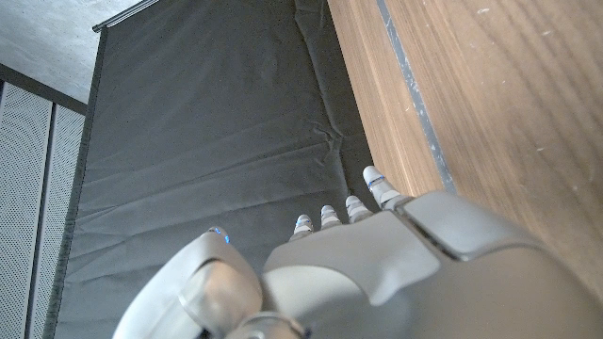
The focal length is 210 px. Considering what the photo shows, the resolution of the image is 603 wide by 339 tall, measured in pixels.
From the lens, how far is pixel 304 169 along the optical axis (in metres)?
0.485

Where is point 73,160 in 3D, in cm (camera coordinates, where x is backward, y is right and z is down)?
(-137.7, -146.0, -8.3)

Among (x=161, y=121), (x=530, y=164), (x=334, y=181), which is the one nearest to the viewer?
(x=530, y=164)

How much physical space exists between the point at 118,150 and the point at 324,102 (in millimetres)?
690

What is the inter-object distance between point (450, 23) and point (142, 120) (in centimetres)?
83.7

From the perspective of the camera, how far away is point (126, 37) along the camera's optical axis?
0.906 metres

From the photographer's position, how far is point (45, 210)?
1.238 meters

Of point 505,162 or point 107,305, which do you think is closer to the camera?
point 505,162

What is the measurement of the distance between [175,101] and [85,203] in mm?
416

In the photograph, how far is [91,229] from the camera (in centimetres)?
63.3

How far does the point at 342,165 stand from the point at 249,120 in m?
0.276

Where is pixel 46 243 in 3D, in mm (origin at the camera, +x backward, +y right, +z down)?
(-1212, -1435, 364)

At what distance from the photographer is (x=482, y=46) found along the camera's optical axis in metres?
0.145

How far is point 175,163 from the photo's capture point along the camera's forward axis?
1.981 ft

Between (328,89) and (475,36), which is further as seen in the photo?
(328,89)

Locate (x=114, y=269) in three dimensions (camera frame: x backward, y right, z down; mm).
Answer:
(-566, -489, 235)

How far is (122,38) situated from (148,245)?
88.3cm

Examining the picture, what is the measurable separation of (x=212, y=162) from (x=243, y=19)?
0.464 meters

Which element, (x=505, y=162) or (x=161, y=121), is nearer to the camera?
(x=505, y=162)

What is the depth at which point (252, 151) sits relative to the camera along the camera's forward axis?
21.15 inches

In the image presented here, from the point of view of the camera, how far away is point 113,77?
0.845m

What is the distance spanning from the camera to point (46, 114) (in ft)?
4.403

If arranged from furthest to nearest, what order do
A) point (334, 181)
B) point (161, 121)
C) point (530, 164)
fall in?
point (161, 121), point (334, 181), point (530, 164)
